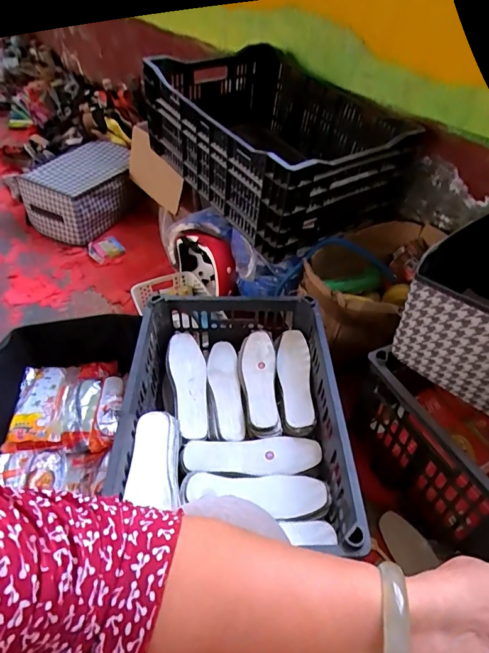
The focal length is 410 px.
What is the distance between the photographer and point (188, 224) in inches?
45.38

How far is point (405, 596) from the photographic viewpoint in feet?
0.800

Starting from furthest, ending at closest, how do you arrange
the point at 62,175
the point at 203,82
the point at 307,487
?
1. the point at 62,175
2. the point at 203,82
3. the point at 307,487

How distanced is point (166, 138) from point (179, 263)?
1.158ft

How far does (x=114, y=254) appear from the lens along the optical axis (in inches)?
55.87

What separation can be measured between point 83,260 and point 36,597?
4.381 ft

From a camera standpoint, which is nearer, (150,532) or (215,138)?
(150,532)

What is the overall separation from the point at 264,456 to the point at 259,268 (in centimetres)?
50.4

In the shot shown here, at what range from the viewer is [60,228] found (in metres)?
1.493

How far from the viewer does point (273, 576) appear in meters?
0.252

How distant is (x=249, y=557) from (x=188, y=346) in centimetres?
61.6

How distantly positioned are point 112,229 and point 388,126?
973 mm

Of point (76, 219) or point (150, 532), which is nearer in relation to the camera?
point (150, 532)

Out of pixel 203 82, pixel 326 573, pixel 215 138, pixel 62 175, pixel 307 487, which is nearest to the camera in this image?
pixel 326 573

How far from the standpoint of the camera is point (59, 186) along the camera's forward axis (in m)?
1.432

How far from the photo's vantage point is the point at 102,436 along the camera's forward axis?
0.881 meters

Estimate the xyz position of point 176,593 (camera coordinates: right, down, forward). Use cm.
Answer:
(-3.9, 15.6, 24.2)

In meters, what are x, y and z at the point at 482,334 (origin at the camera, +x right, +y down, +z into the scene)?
(0.334, 0.011, 0.582)

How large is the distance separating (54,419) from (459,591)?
0.846 metres

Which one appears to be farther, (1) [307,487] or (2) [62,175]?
(2) [62,175]

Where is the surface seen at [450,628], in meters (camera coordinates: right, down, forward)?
(0.118, 0.173, 0.238)

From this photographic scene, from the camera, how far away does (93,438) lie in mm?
880

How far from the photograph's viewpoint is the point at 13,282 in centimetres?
131.8
